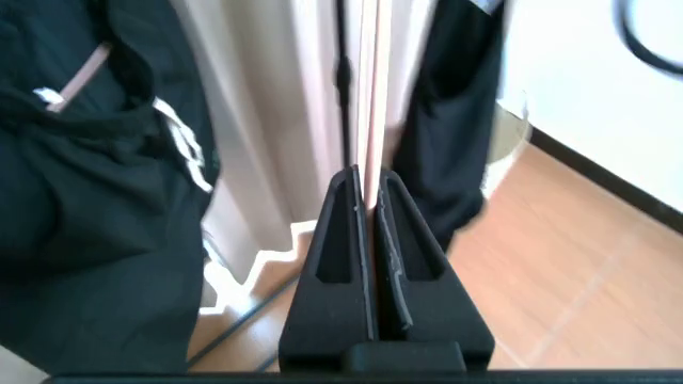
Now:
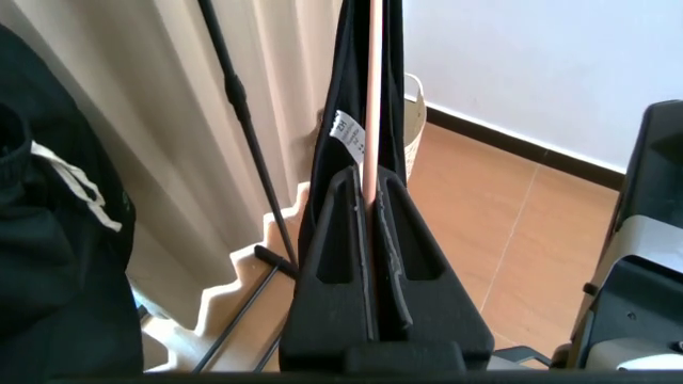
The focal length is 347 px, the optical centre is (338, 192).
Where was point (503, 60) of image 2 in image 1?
[639, 90]
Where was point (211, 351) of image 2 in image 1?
[254, 310]
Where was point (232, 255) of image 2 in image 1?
[293, 225]
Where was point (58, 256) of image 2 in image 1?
[155, 206]
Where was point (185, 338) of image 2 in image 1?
[235, 291]
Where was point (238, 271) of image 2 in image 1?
[296, 243]
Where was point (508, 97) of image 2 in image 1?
[632, 134]
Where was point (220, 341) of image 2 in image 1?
[263, 303]
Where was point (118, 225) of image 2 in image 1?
[208, 186]
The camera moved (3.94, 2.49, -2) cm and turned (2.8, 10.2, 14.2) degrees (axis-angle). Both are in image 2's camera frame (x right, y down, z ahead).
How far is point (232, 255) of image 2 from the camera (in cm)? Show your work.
Match in image 1: (293, 225)
Lens distortion: small
With the camera's turn undone = (293, 225) rotated by (-2.8, -10.2, -14.2) degrees = (240, 262)
Parallax in x = 240 - 232 = 8 px, too small to triangulate
Estimated depth ≈ 126.2 cm
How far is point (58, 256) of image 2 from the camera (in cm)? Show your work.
Match in image 1: (155, 206)
Lens distortion: small
With the camera's turn undone = (155, 206) rotated by (-2.8, -10.2, -14.2) degrees = (79, 284)
Parallax in y = 284 - 256 = 28 px
Pixels from centre = 284 - 192 = 92 px
Depth = (focal length × move down - pixels from centre × move ahead) / parallax = (347 × 2.49 - 92 × (-2)) / 28 = (864.03 - (-184)) / 28 = 1048.03 / 28 = 37.4 cm
